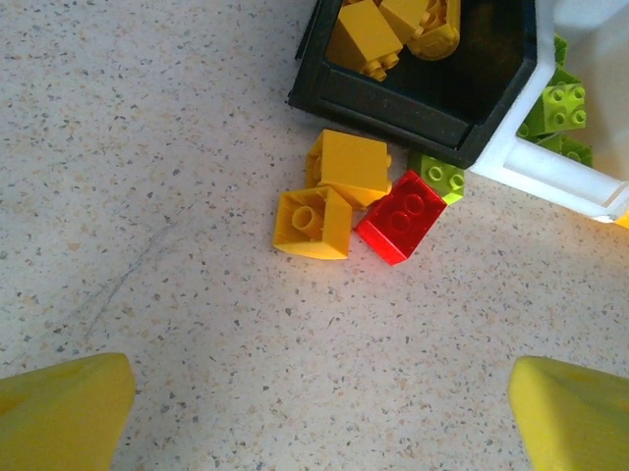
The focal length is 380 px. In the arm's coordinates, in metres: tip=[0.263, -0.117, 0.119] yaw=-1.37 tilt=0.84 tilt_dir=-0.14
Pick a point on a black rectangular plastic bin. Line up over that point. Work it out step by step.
Black rectangular plastic bin: pixel (393, 98)
Going straight down, the gripper lands at: (245, 365)
Gap right in the picture: about 0.067 m
Gap up in the picture: about 0.144 m
Picture right, in the arm's axes = (cos(yaw), sin(yaw)) = (cos(-1.37), sin(-1.37)) = (0.199, -0.980)
Picture up, in the arm's axes = (-sin(yaw), cos(yaw)) = (0.980, 0.199)
Move = gap right * picture right + gap up * picture up = 0.067 * (0.199, -0.980) + 0.144 * (0.980, 0.199) = (0.154, -0.037) m
Goal = tip + move = (0.263, -0.117) + (0.154, -0.037) = (0.417, -0.154) m
Length of the move = sqrt(0.154^2 + (-0.037)^2) = 0.158 m
Lined up to begin with (within 0.02 m)? 0.158 >= 0.02, so no
